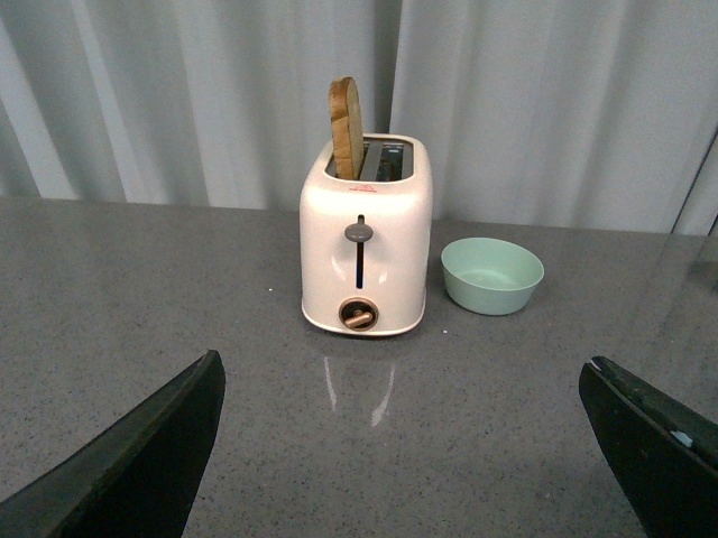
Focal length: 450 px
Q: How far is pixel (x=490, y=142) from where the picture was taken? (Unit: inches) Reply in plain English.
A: Pixel (x=490, y=142) sits 26.2 in from the camera.
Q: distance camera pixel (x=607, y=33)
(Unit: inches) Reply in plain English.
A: Along the camera's viewing axis, pixel (x=607, y=33) is 22.7 in out.
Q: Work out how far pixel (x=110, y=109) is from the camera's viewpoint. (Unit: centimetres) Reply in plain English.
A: Pixel (x=110, y=109) is at a depth of 66.6 cm.
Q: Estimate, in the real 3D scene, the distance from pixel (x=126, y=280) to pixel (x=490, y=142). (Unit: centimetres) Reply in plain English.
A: Straight-line distance, pixel (x=126, y=280) to pixel (x=490, y=142): 54.4 cm.
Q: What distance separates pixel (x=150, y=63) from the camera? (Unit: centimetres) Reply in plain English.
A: The estimated depth of pixel (x=150, y=63) from the camera is 65.3 cm.
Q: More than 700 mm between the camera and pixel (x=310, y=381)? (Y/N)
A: N.
